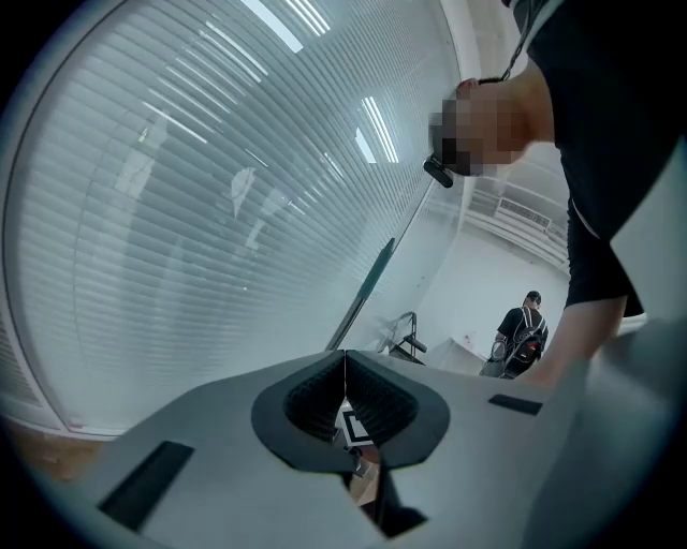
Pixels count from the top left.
Which one is deeper in the image, point <321, 187> or the broom handle? Format: JSON

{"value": "broom handle"}

how far away is point <205, 369> from the camera in this shot
[millimeters] Format: JSON

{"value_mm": 335}

Tell me how far into the scene point <304, 187> sits, measured from the camera. [millimeters] Format: JSON

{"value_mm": 324}

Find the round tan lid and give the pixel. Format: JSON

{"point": null}

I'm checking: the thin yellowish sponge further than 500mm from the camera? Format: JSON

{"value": null}

